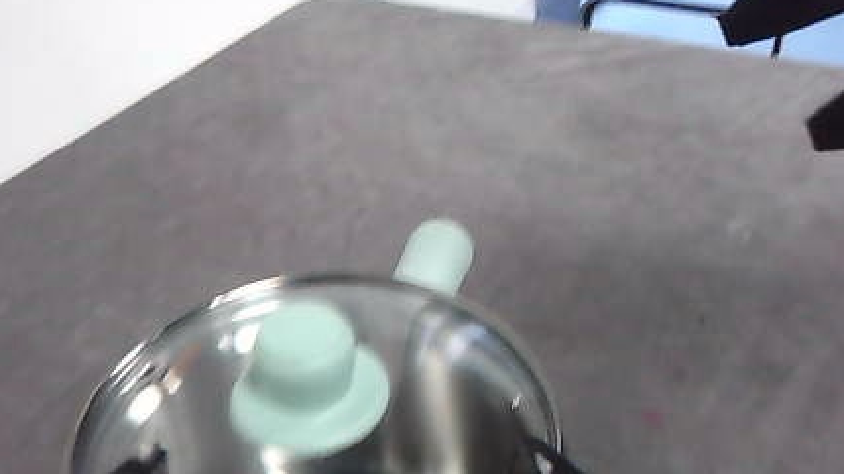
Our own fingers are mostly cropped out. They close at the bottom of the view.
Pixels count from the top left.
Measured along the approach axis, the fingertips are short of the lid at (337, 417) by 129 mm.
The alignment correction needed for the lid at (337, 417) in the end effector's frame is 2 mm to the left and 68 mm down.
